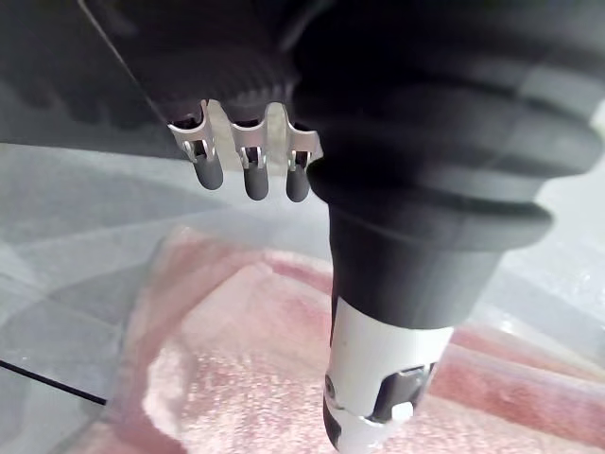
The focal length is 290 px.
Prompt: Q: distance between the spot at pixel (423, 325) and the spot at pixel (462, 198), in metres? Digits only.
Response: 0.030

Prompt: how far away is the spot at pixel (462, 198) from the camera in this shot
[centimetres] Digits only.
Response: 5.2

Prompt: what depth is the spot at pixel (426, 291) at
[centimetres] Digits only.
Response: 5.9

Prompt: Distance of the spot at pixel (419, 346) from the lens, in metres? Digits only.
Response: 0.069

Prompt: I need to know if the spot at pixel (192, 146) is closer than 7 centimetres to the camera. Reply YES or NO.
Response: NO

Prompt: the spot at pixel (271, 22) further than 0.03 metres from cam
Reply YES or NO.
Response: YES

